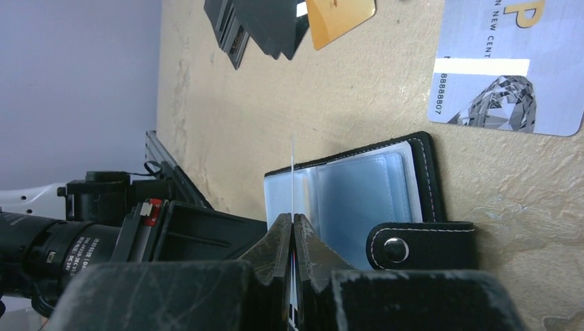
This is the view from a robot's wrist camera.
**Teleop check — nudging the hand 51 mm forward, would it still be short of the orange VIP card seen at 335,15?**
yes

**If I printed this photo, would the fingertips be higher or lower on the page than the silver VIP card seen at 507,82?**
The fingertips are lower in the photo.

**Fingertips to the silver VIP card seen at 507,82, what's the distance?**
My estimate: 10.7 cm.

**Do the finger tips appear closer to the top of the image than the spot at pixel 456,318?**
Yes.

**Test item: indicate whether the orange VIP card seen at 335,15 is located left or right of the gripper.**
Right, I think.

